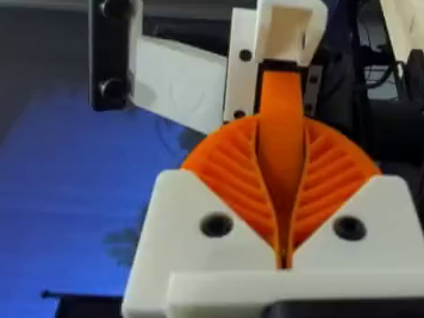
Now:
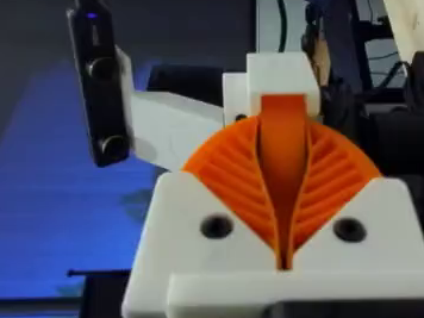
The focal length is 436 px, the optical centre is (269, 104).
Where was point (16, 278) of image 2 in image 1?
out of view
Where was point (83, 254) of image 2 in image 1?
[62, 276]
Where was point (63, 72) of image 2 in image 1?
[65, 90]
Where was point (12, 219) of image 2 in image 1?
out of view
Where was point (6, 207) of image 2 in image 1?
out of view
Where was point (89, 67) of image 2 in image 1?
[102, 5]
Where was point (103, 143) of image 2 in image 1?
[102, 85]
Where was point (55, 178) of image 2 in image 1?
[43, 195]
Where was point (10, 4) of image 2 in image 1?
[21, 21]
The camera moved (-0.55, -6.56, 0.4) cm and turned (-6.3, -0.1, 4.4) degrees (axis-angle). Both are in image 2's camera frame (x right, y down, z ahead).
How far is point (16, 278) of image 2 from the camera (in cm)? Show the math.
In image 1: out of view, so can't triangulate
Depth ~ 174.7 cm
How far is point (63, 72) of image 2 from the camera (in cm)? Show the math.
In image 1: (65, 90)
Lens distortion: small
With the camera's turn undone = (65, 90) rotated by (6.3, 0.1, -4.4) degrees = (62, 58)
Parallax in y = 58 - 72 = -14 px
Pixels from centre = 58 - 104 = -46 px
Depth = (focal length * move down - pixels from centre * move ahead) / parallax = (436 * (-6.56) - (-46) * 0.4) / (-14) = (-2860.16 - (-18.4)) / (-14) = -2841.76 / (-14) = 203.0 cm
